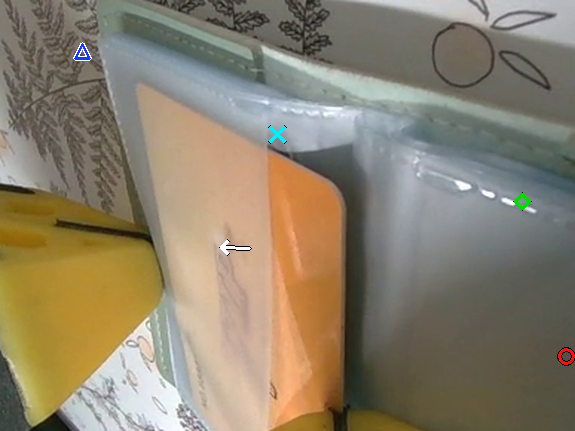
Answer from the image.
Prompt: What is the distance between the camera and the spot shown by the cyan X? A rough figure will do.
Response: 85mm

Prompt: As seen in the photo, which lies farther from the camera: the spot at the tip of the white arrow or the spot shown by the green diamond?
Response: The spot at the tip of the white arrow

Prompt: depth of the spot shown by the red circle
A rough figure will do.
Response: 64mm

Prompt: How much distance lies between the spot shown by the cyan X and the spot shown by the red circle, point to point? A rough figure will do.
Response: 48mm

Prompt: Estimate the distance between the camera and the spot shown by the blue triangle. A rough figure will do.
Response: 144mm

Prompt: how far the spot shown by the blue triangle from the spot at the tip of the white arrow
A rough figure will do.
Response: 69mm

